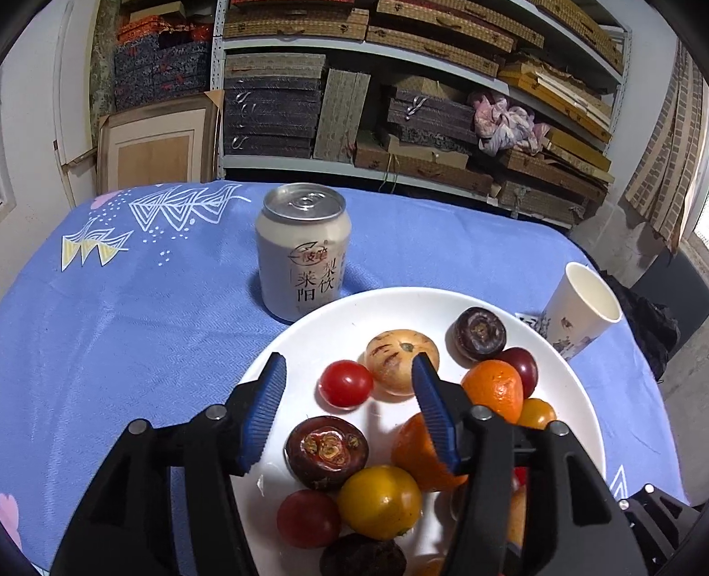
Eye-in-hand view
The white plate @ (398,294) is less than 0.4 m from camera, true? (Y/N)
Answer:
Y
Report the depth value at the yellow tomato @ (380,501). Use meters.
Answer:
Close to 0.087 m.
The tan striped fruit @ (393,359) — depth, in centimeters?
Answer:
15.1 cm, roughly.
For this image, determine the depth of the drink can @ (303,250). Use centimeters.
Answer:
The camera is 16.2 cm from the drink can @ (303,250).
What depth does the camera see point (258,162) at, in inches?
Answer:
40.5 in or so.
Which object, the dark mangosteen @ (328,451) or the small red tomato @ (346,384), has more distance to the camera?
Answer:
The small red tomato lies farther out.
